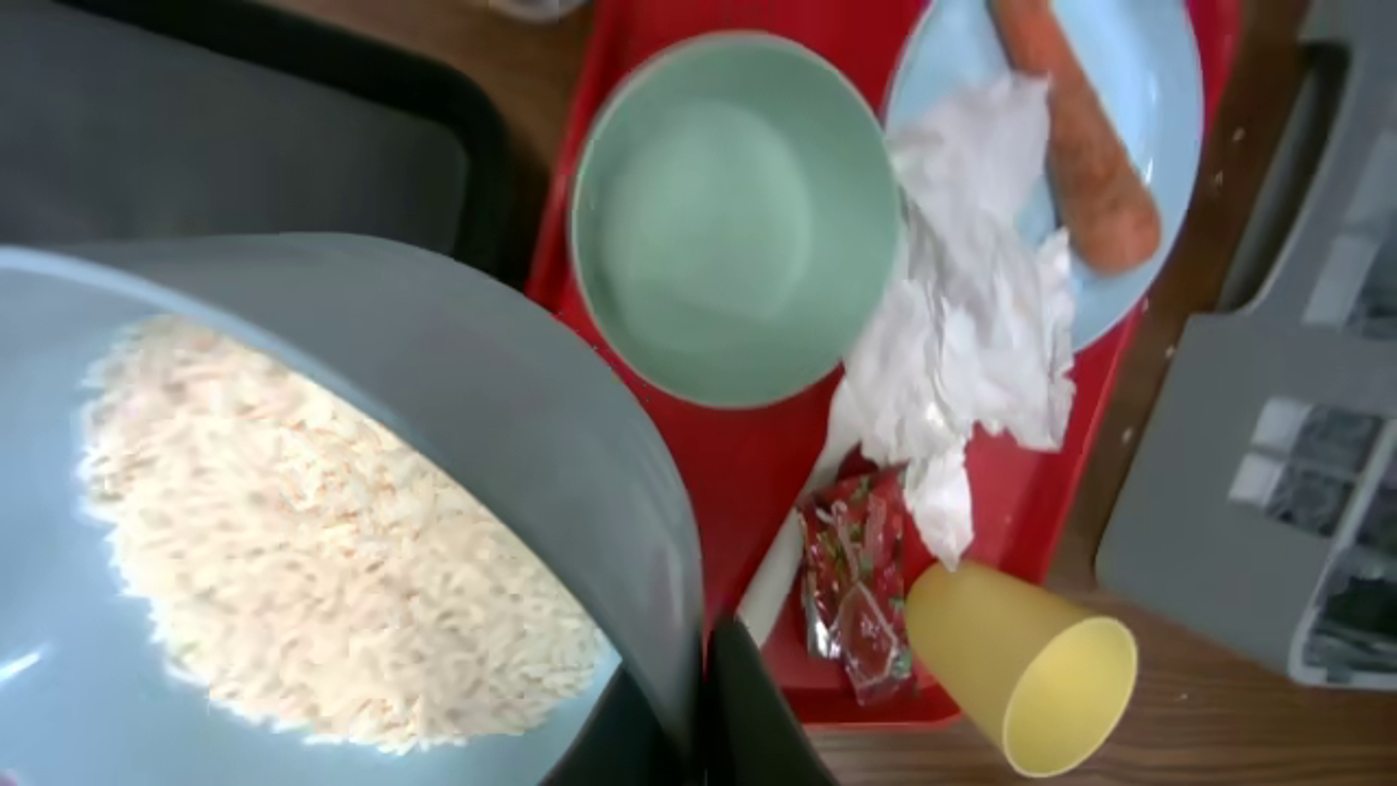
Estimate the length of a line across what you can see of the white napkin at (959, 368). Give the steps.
True size ≈ 20.5 cm
Endpoints: (924, 540), (1020, 76)
Apparent size = √((1020 - 924)² + (540 - 76)²) = 474 px
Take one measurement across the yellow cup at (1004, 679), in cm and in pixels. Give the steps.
True size ≈ 6.7 cm
Endpoints: (982, 733), (1042, 590)
Apparent size = √((1042 - 982)² + (733 - 590)²) = 155 px
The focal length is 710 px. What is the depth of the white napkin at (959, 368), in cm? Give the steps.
Depth = focal length · true size / apparent size = 710 · 20.5 / 474 = 30.7 cm
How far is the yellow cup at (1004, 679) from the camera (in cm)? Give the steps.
Depth = focal length · true size / apparent size = 710 · 6.7 / 155 = 30.7 cm
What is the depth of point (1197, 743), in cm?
50.3
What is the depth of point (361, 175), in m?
0.228
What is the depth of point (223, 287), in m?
0.066
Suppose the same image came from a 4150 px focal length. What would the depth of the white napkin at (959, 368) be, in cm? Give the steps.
Depth = focal length · true size / apparent size = 4150 · 20.5 / 474 = 179.5 cm
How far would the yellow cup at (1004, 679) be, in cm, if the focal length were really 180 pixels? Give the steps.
Depth = focal length · true size / apparent size = 180 · 6.7 / 155 = 7.8 cm
